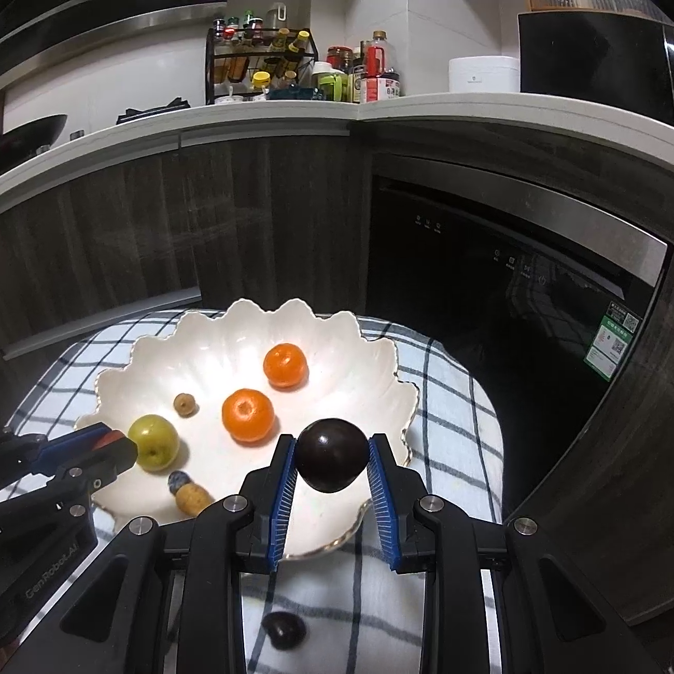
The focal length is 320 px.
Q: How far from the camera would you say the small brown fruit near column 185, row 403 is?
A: Roughly 28.6 cm
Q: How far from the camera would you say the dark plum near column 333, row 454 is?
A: Roughly 10.7 cm
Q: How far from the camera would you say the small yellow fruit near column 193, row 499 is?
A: Roughly 20.3 cm
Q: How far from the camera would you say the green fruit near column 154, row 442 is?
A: Roughly 22.2 cm
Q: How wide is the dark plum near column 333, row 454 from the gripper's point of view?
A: Roughly 2.8 cm
